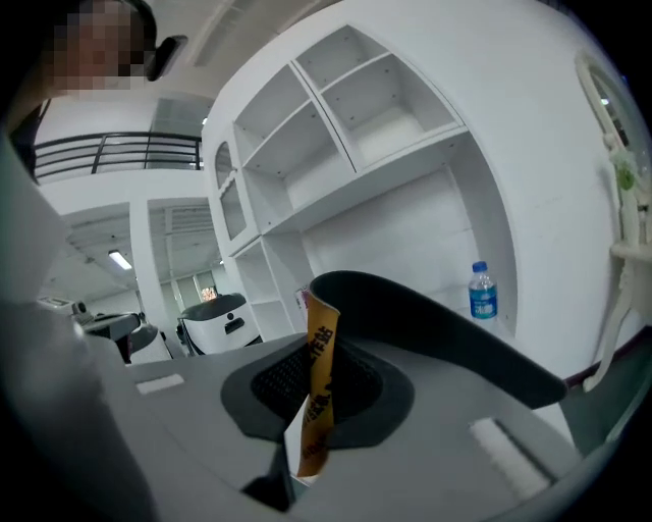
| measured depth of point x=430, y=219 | 49.3 centimeters |
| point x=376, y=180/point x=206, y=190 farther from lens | point x=206, y=190 |
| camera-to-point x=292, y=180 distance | 72.4 centimeters |
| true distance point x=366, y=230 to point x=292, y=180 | 44.7 centimeters |
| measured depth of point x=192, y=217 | 196.5 centimeters |
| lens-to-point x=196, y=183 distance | 151.3 centimeters |
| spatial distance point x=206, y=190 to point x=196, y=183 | 17.4 centimeters |
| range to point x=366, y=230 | 63.3 centimeters |
